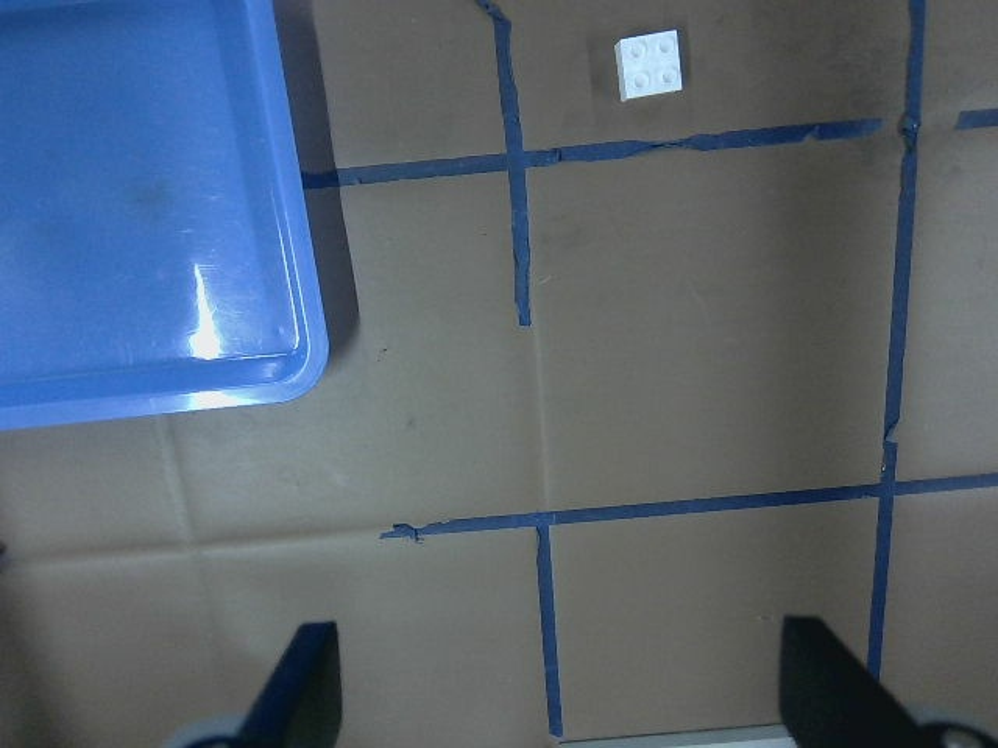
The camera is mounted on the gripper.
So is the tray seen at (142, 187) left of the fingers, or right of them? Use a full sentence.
With the gripper as reference, the tray seen at (142, 187) sits to the left.
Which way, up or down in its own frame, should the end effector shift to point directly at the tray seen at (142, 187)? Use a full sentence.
In the end effector's frame, the vertical direction toward the tray seen at (142, 187) is up.
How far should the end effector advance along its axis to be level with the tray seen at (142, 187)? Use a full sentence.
The tray seen at (142, 187) lies ahead of the gripper tips, along the gripper axis, by 11.6 in.
